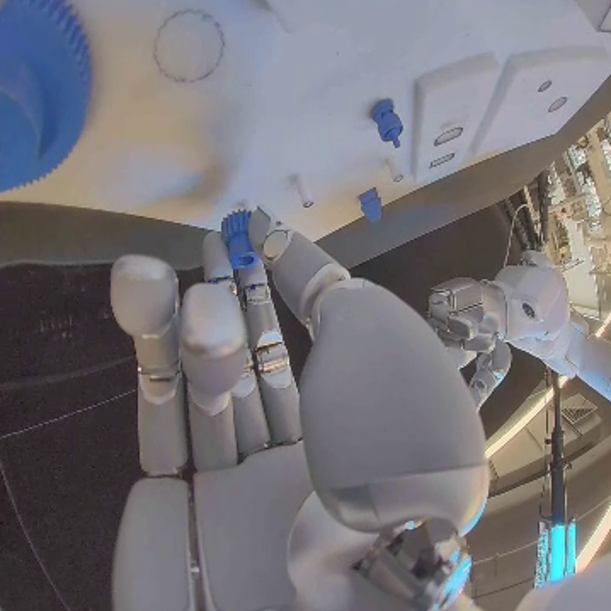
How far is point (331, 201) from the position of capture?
0.208 meters

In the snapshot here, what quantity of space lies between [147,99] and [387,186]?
212 mm

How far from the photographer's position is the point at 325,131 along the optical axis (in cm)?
11.6

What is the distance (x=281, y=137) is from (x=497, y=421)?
1.605 metres

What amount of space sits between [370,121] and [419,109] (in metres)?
0.031

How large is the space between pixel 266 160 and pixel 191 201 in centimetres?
5.1

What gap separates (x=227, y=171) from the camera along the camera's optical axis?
0.385 feet

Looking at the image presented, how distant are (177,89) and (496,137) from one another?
243 millimetres

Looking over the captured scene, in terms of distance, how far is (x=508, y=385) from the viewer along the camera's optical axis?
39.27 inches

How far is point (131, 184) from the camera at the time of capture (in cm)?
9.1

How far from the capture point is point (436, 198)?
0.301m

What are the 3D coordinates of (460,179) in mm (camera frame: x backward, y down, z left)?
(-248, -136, -207)

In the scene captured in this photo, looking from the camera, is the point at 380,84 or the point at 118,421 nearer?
the point at 380,84

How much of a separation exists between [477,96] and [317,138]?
107mm

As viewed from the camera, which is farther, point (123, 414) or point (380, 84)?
point (123, 414)

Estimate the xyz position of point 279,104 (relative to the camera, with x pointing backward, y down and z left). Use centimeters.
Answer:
(-8.9, -7.3, 1.2)

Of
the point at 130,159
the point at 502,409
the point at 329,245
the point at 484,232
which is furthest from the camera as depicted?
the point at 502,409

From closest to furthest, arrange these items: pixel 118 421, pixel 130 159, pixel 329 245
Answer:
pixel 130 159, pixel 329 245, pixel 118 421

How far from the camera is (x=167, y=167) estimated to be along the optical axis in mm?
95

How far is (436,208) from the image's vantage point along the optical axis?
356mm

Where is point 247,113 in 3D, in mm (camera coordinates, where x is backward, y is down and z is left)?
(-87, -69, 26)

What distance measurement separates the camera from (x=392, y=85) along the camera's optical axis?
0.092 metres
